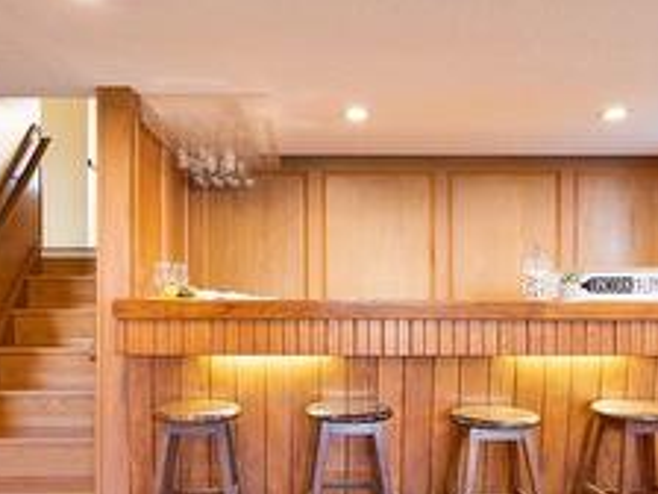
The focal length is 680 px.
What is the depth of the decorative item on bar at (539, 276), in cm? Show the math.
Endpoints: (537, 246), (537, 299)
Real size: about 21.5 cm
Size in pixels = 299 - 246 = 53 px
Distance from the camera = focal length * real size / size in pixels = 680 * 21.5 / 53 = 275.8 cm
